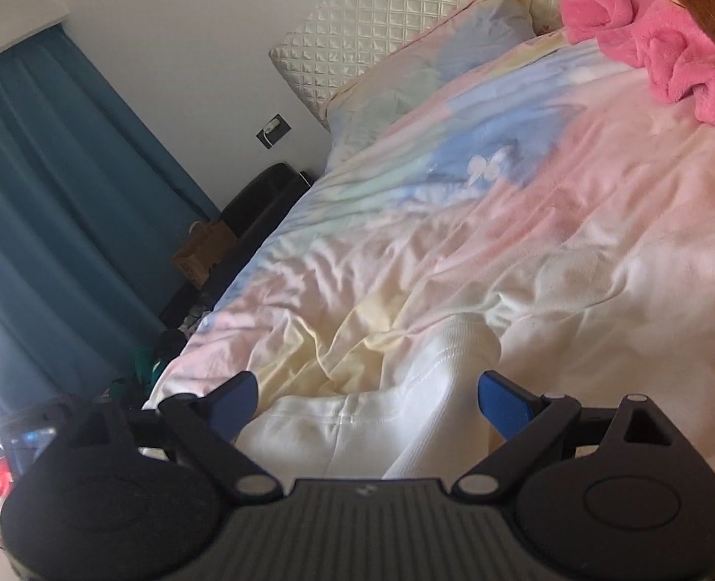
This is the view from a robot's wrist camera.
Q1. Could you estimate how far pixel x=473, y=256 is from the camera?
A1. 31.9 centimeters

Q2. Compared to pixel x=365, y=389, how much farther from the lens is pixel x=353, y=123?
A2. 66.5 centimeters

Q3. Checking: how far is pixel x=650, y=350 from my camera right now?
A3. 14.9 centimeters

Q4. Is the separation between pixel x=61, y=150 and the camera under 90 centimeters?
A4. no

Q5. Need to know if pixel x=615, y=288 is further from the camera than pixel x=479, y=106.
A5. no

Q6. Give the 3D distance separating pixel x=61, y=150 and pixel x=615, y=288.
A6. 214.6 centimeters

